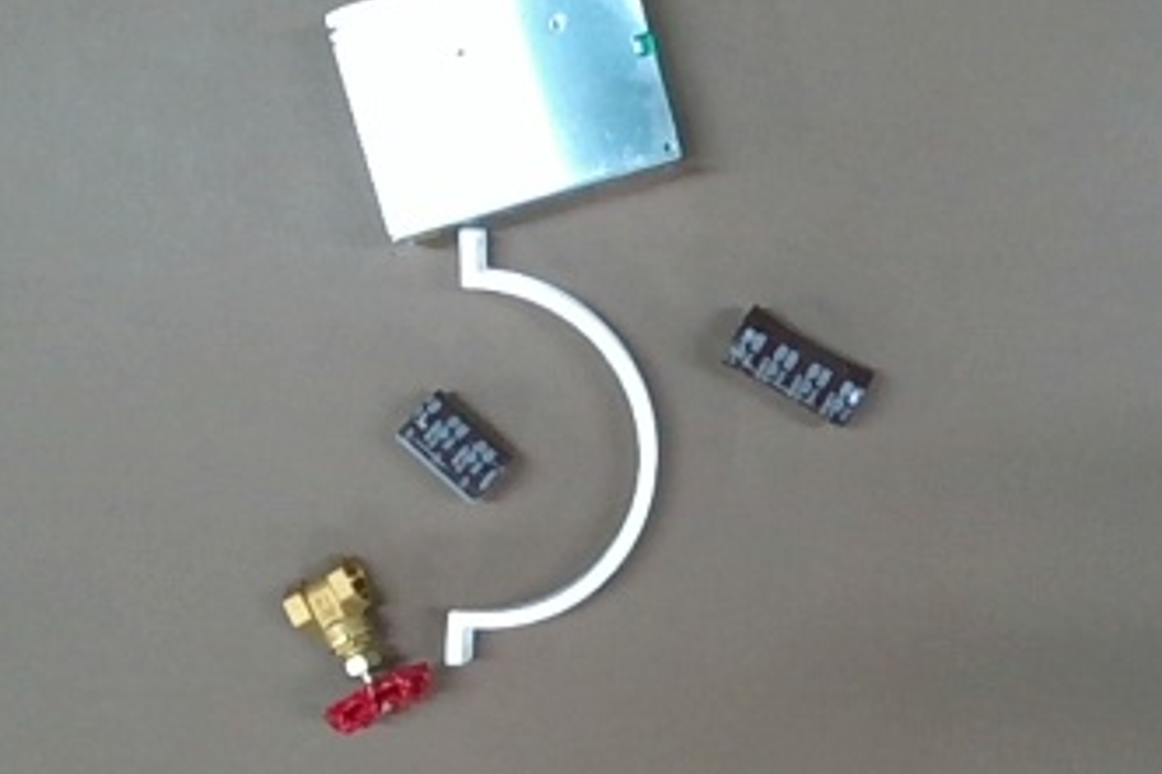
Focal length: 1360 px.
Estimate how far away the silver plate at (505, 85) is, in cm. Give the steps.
Physical size ~ 13.0 cm
Edges: (357, 130), (652, 42)
Apparent size = sqrt((652 - 357)**2 + (130 - 42)**2) = 308 px
Depth = focal length * physical size / apparent size = 1360 * 13.0 / 308 = 57.4 cm
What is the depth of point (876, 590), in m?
0.632
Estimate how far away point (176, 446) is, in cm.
63.8
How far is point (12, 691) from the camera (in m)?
0.659
